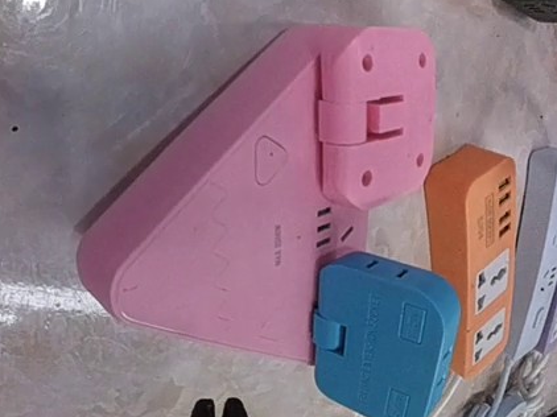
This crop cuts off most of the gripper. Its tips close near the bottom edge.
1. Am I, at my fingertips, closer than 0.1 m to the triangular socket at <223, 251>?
Yes.
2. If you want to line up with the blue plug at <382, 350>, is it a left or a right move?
Going by the photo, right.
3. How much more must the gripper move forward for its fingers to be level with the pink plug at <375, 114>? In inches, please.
Estimated 3.4 in.
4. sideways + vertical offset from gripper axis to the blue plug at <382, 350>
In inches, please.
The gripper should go 2.4 in right and 1.4 in down.
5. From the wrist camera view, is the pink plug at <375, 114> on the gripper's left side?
No.
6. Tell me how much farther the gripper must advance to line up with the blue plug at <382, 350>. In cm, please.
Estimated 5.2 cm.
